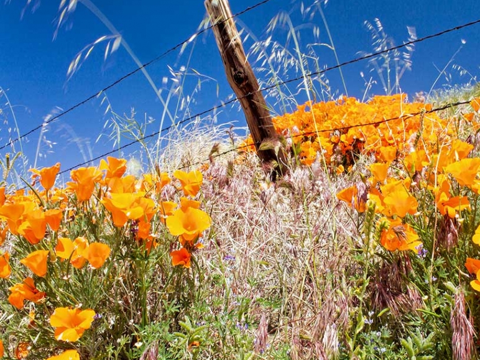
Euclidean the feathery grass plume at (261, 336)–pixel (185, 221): 15.8 cm.
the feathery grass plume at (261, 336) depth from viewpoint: 58.0 cm.
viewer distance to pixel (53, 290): 64.5 cm.
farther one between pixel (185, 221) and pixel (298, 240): Pixel (298, 240).
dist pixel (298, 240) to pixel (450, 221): 25.6 cm.
